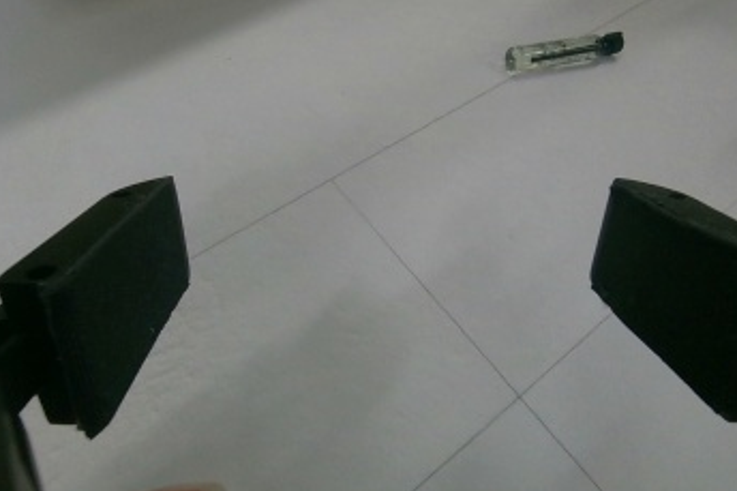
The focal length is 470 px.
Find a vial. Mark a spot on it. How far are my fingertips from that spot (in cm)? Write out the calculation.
Where the fingertips would meet: at (380, 220), depth ≈ 10.8 cm
Vial: at (562, 52), depth ≈ 19.4 cm
Forward = object depth − fingertip depth = 19.4 − 10.8 = 8.6 cm
Right of the fingertips ≈ 8.0 cm
Down from the fingertips ≈ -7.4 cm
Total distance = √(forward² + right² + down²) = √(8.6² + 8.0² + (-7.4)²) = 13.9 cm
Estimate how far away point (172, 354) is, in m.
0.132
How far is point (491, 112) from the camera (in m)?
0.186
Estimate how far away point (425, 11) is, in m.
0.216
